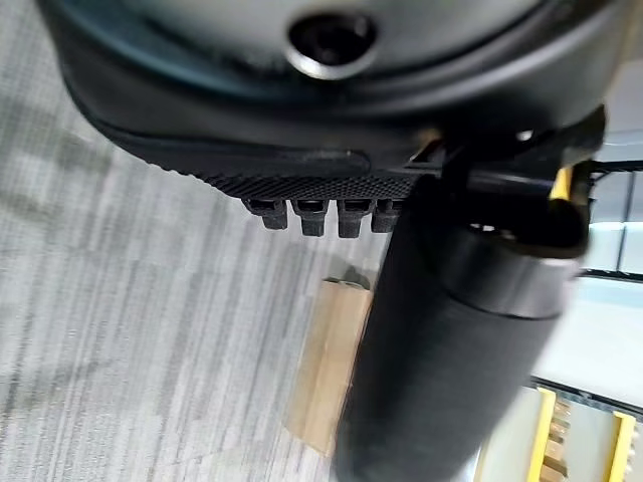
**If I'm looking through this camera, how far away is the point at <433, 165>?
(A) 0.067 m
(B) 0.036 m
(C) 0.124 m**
A

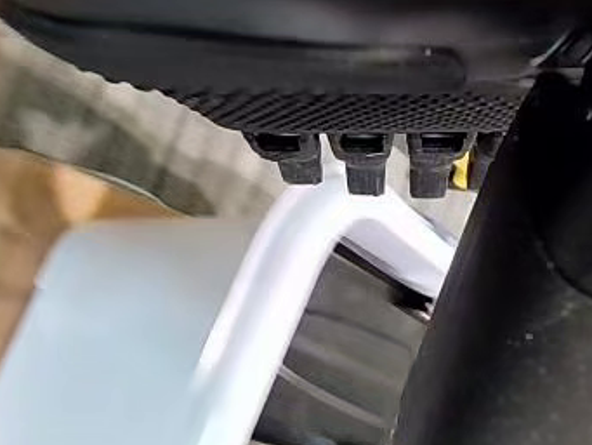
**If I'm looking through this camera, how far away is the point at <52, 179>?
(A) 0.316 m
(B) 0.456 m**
B

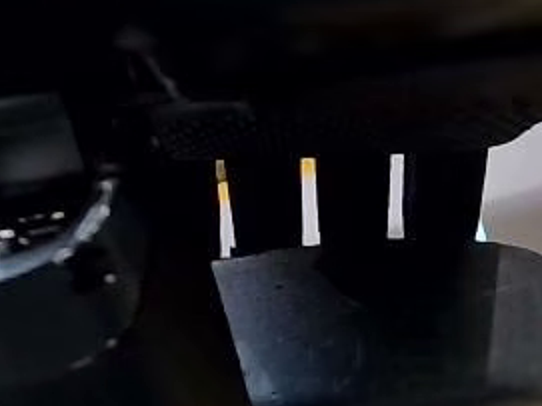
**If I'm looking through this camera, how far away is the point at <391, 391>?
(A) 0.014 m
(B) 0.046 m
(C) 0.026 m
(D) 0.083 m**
D

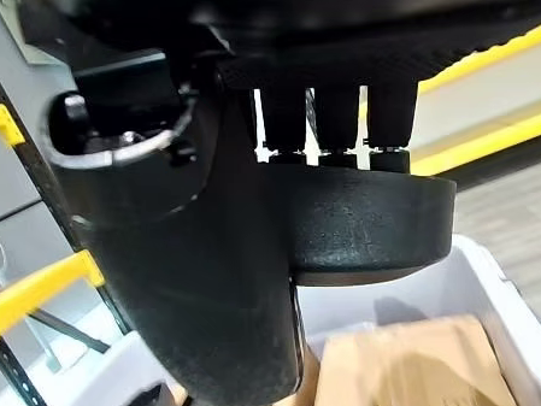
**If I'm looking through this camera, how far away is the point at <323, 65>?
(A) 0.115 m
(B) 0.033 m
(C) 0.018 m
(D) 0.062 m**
D

